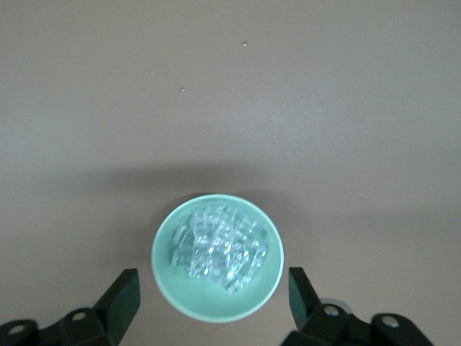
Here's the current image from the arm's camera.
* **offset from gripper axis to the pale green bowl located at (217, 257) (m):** left by 0.005, down by 0.053
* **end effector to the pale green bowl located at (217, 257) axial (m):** 0.148
